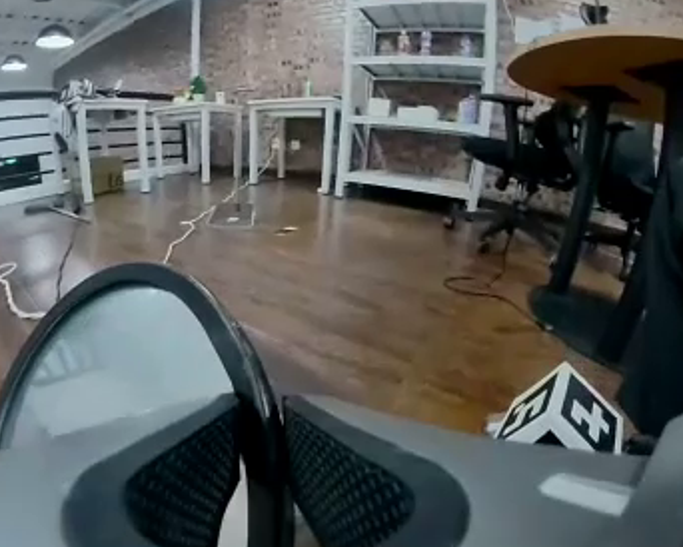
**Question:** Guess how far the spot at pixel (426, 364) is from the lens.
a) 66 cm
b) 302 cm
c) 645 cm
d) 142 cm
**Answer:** a

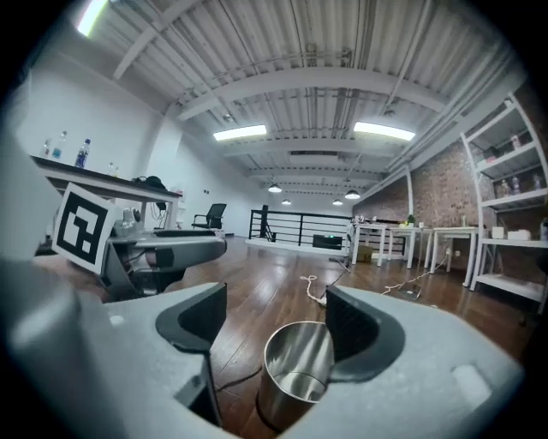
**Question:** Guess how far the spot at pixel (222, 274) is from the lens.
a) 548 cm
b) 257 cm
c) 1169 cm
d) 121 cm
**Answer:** d

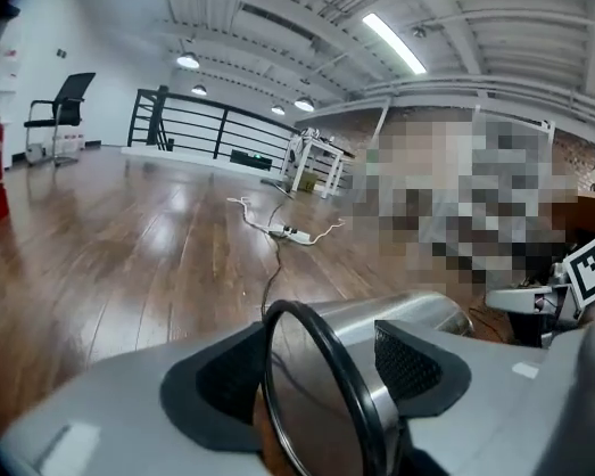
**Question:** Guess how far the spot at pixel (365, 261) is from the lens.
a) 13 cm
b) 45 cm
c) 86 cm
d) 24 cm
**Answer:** c

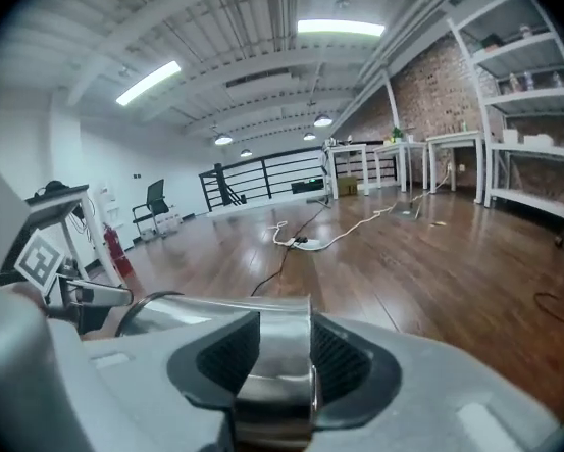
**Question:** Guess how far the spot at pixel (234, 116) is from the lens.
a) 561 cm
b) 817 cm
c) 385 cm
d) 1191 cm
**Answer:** c

